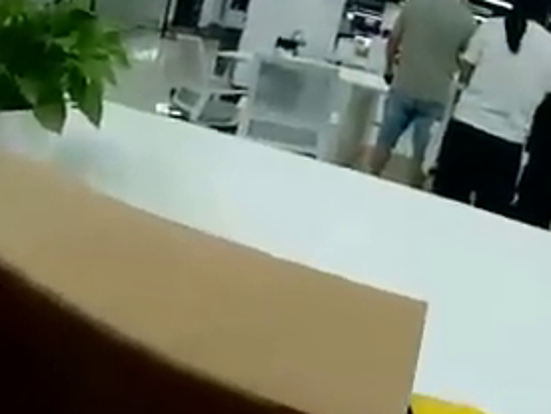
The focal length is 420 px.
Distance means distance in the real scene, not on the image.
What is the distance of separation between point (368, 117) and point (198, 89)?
1.376 m

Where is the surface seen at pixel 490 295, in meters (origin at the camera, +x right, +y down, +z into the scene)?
(0.307, 0.131, 0.546)

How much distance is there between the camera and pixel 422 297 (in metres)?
0.525

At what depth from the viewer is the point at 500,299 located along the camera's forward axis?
21.10 inches

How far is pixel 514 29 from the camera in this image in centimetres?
146.0

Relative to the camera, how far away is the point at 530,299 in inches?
21.33

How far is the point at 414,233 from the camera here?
705mm

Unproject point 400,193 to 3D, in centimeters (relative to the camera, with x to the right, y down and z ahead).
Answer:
(27.2, -3.1, 89.1)

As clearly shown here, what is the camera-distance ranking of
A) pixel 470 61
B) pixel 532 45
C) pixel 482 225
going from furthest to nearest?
pixel 470 61 → pixel 532 45 → pixel 482 225

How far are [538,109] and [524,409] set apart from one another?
166.8 centimetres

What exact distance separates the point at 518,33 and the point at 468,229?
1216 millimetres

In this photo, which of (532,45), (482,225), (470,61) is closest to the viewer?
(482,225)

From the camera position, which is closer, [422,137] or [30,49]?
[30,49]

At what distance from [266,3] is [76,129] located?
16.318 ft

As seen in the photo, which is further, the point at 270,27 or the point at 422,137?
the point at 270,27

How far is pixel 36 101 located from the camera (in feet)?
1.804

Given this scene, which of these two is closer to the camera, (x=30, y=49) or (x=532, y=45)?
(x=30, y=49)

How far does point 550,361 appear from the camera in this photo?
0.411 metres

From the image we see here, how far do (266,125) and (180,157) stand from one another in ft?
4.777

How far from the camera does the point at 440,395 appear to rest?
1.200 feet

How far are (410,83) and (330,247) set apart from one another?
7.144 feet

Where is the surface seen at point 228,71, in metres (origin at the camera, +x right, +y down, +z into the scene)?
(-0.454, -1.195, 3.621)

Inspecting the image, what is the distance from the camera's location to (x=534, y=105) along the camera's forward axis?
1534 millimetres
